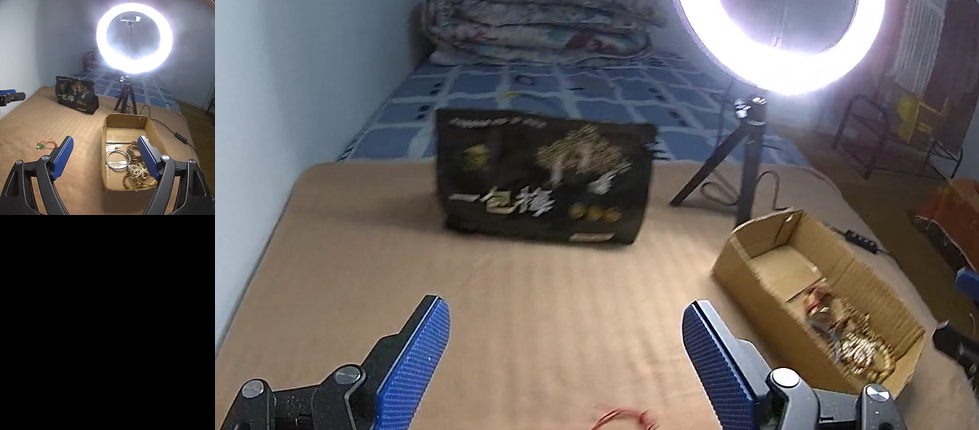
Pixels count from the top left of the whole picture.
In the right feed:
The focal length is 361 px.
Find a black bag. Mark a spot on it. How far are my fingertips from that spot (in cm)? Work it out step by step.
Where the fingertips would meet: pixel (562, 302), depth ≈ 13.1 cm
Black bag: pixel (546, 184), depth ≈ 39.1 cm
Ahead = object depth − fingertip depth = 39.1 − 13.1 = 26.0 cm
Right of the fingertips ≈ -1.7 cm
Down from the fingertips ≈ -6.0 cm
Distance = √(ahead² + right² + down²) = √(26.0² + (-1.7)² + (-6.0)²) = 26.7 cm
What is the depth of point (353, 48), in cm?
58.1
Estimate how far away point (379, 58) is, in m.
0.717
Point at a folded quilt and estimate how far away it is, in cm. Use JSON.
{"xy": [537, 12], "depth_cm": 94.6}
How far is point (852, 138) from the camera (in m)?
1.822
